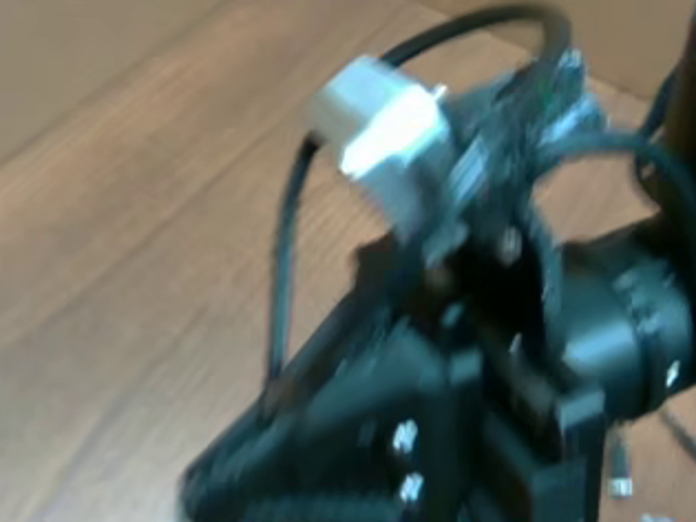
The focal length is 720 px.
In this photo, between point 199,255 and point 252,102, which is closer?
point 199,255

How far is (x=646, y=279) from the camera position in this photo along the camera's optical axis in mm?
213

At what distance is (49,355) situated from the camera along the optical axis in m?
0.565

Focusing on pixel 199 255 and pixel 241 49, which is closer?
pixel 199 255

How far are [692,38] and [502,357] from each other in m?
0.093

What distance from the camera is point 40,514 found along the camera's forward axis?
1.595ft

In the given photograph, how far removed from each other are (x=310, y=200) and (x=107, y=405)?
0.268 meters

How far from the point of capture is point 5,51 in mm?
643

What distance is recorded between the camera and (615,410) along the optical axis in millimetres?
208

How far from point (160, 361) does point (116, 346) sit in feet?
0.128

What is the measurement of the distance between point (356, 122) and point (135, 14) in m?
0.671

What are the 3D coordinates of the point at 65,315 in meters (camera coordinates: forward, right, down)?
(0.590, -0.233, 0.045)

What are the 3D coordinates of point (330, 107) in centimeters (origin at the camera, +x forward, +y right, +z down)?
(18.1, -0.4, -3.8)

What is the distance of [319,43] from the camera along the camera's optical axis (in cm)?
84.6

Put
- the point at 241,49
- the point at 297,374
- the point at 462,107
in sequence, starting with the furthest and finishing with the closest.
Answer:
the point at 241,49 > the point at 297,374 > the point at 462,107

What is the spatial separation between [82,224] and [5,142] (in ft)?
0.393

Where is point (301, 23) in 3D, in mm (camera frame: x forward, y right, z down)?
(868, -55, -278)

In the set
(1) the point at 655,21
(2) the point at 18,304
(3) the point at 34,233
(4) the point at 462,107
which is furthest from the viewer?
(1) the point at 655,21

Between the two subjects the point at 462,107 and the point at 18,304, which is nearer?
the point at 462,107

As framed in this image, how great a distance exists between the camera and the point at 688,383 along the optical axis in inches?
8.49

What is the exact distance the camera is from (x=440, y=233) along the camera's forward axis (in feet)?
0.541

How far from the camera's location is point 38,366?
0.558m

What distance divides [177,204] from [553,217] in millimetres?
358
